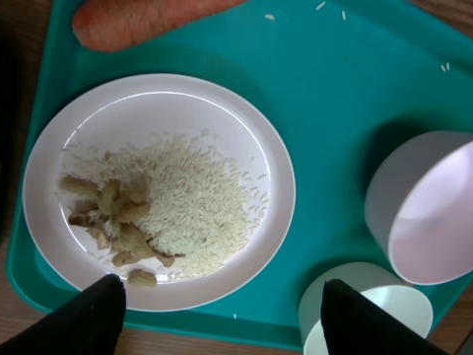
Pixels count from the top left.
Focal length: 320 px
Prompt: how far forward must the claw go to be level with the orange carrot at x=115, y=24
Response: 0.116 metres

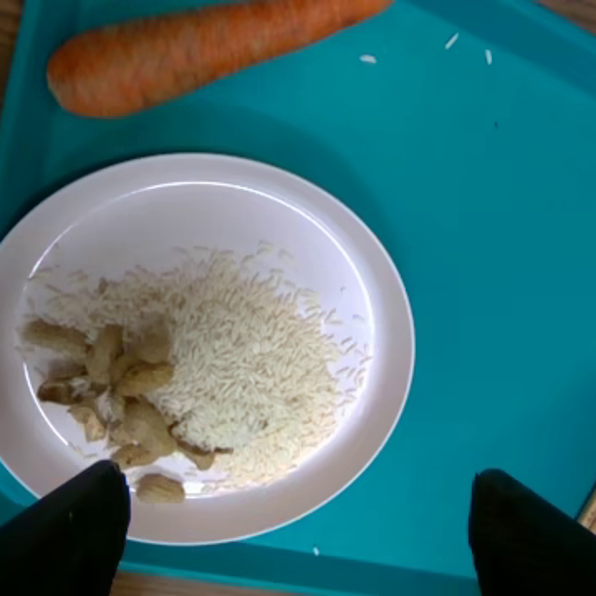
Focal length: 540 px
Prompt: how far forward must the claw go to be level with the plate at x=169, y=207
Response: 0.139 metres

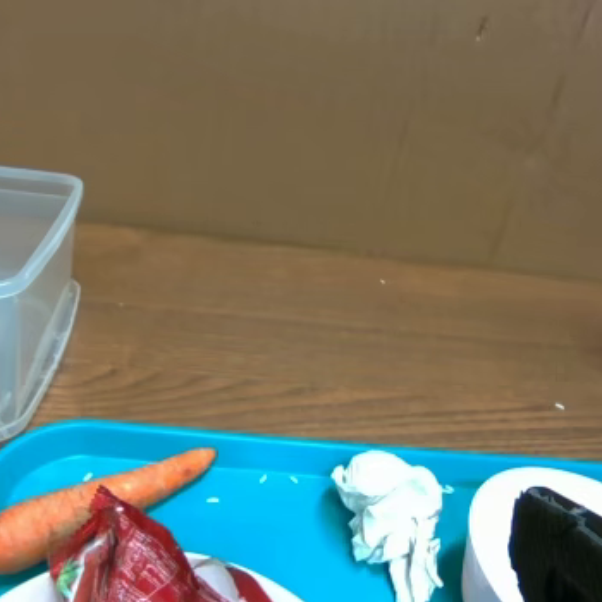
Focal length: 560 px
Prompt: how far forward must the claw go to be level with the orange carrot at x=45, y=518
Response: 0.110 metres

